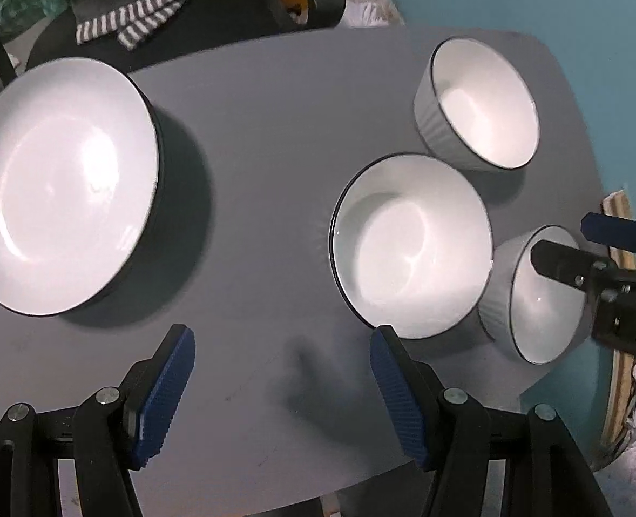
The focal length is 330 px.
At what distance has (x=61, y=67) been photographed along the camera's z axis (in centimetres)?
13.4

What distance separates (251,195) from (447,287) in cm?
13.8

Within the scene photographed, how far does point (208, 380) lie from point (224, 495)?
104mm

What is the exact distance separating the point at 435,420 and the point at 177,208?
18.2 centimetres

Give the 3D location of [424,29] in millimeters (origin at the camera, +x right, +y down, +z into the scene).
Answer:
(101, -198, 231)

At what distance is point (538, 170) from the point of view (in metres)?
0.255

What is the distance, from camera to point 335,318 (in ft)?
0.704

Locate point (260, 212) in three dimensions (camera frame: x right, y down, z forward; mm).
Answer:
(-36, -29, 203)

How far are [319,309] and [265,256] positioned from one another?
4.8 centimetres

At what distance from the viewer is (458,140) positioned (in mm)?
182

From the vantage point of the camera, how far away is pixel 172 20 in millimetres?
370

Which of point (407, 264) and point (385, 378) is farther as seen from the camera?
point (407, 264)

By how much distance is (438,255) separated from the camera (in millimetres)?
211

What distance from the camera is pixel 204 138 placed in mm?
195

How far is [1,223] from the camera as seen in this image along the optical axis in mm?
147

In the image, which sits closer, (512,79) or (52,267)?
(52,267)

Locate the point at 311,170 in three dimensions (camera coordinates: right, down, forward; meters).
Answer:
(-0.004, -0.056, 0.210)

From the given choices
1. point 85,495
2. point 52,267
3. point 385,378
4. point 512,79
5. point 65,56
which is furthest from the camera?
point 65,56

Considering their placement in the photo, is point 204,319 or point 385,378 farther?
point 204,319

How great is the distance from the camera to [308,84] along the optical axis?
0.687 feet

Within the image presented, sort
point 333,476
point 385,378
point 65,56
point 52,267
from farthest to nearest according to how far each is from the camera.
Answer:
point 65,56 → point 333,476 → point 52,267 → point 385,378

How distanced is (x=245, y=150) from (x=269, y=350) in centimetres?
12.9

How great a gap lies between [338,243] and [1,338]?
26.4 cm
